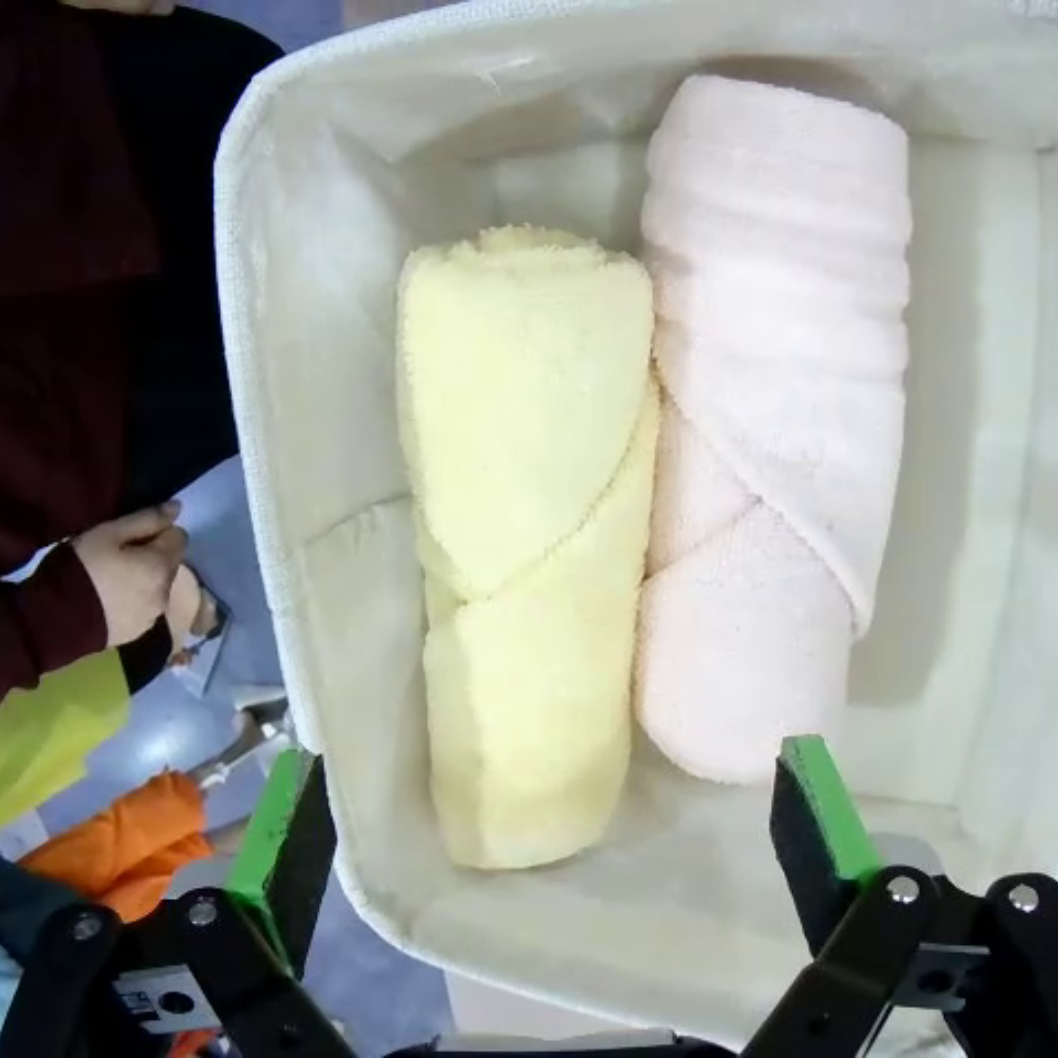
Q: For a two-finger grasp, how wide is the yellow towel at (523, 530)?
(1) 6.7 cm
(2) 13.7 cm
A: 1
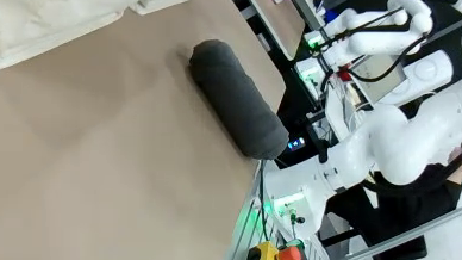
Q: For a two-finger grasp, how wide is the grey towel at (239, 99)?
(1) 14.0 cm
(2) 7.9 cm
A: 2
